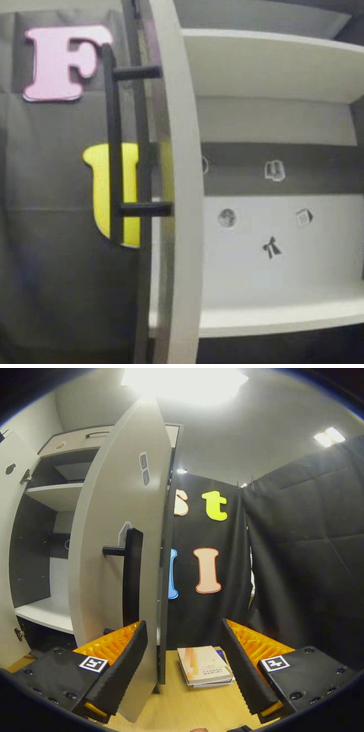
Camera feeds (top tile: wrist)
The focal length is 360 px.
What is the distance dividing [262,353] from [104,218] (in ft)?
1.70

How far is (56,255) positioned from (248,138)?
0.55 meters

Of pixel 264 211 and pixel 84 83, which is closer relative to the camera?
pixel 264 211

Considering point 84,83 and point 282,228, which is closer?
point 282,228

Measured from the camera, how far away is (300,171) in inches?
30.29

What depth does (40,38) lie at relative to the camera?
1007mm

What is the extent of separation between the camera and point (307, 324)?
46.0 cm

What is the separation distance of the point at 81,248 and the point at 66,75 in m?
0.57

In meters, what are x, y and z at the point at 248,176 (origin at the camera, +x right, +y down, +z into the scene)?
(0.145, -0.015, 0.754)

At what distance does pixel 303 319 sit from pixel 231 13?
65.2 centimetres

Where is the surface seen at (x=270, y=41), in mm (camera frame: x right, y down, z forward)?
(167, -255, 536)

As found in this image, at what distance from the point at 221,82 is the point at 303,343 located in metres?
0.63

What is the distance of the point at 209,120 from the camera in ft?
2.51

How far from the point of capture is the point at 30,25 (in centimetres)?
103.5

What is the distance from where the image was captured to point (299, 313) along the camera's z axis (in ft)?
1.67

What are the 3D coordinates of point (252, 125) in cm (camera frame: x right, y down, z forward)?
(16.4, -13.9, 77.3)

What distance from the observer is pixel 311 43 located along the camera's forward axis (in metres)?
0.54

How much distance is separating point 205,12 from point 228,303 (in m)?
0.64

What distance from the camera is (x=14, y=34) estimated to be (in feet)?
3.28

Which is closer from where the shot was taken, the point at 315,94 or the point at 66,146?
the point at 315,94

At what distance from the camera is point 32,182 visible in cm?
84.5
